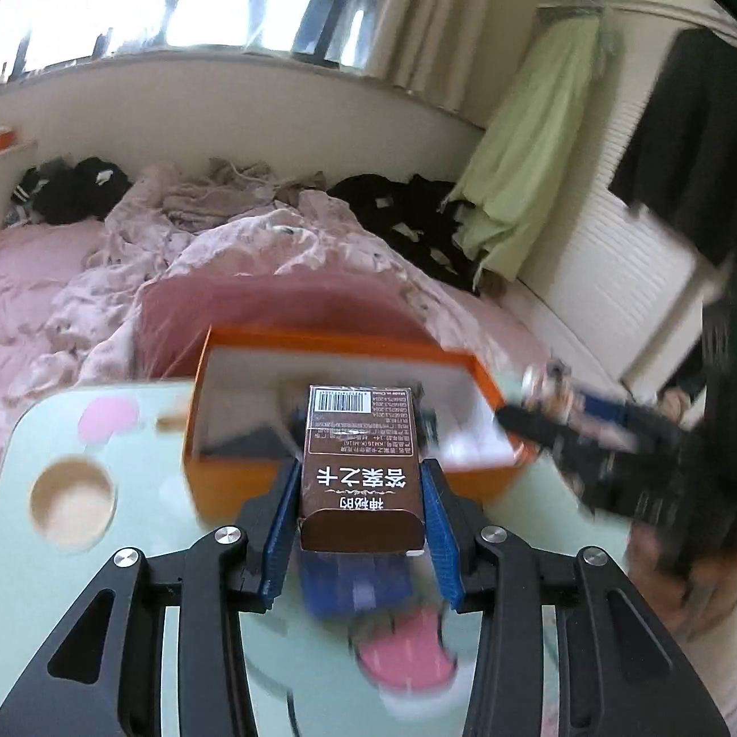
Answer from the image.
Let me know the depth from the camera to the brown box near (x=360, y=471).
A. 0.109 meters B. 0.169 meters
A.
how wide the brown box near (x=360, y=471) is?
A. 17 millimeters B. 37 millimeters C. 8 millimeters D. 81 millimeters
B.
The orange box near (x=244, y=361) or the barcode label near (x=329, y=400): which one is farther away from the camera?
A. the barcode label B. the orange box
B.
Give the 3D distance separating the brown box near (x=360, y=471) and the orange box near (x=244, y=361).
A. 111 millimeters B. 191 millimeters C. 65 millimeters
B.
